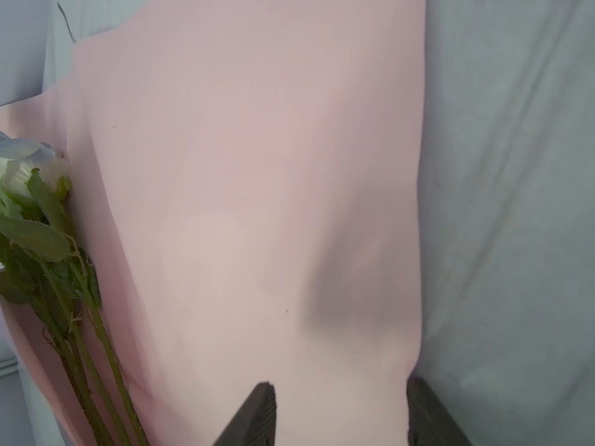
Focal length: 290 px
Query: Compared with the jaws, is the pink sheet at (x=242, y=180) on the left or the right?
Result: My answer: left.
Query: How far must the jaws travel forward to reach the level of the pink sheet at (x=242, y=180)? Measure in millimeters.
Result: 68 mm ahead.
